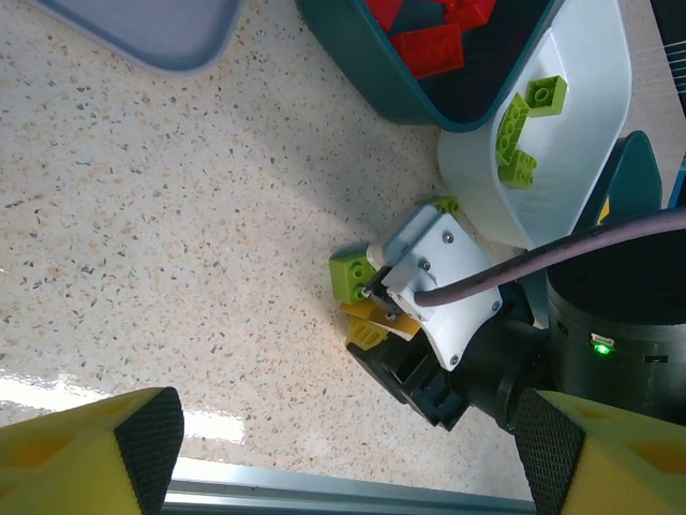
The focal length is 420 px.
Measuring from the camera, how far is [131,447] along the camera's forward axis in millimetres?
73

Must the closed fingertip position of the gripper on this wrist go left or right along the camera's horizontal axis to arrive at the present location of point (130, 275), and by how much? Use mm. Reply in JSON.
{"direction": "left", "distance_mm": 116}

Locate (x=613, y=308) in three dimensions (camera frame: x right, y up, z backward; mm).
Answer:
(89, -17, -136)

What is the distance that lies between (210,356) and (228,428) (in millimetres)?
54

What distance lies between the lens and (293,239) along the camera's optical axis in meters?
0.283

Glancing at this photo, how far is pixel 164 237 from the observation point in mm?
233

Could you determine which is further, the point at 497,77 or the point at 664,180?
the point at 664,180

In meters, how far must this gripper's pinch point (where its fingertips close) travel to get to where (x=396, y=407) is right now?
0.301

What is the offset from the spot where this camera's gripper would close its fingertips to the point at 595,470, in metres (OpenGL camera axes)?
(0.039, 0.001, 0.028)

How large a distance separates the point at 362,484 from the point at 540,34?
1.284 ft

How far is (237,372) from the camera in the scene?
0.272 m

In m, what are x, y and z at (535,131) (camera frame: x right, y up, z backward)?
(0.204, 0.133, -0.439)

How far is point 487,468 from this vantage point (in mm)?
488

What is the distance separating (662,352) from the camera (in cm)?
13.2

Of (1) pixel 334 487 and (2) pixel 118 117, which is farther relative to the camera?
(1) pixel 334 487

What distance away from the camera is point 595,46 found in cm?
42.1

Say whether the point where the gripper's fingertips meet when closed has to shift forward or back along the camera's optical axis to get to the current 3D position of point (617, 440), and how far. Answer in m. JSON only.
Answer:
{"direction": "back", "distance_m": 0.027}

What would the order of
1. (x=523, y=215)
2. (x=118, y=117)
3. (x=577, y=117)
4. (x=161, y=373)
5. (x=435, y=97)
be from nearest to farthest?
(x=118, y=117) < (x=161, y=373) < (x=435, y=97) < (x=523, y=215) < (x=577, y=117)

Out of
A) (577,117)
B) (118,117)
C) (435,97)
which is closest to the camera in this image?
(118,117)

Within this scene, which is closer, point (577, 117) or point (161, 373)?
point (161, 373)

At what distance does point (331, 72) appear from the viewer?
282mm

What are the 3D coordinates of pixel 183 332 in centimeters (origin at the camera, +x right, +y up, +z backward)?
(-9.4, -4.5, -24.7)

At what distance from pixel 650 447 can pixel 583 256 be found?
106mm

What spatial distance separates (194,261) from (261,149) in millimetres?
80

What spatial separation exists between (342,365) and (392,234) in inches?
6.06

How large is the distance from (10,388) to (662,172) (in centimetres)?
89.9

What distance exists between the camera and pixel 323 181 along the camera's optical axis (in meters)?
0.292
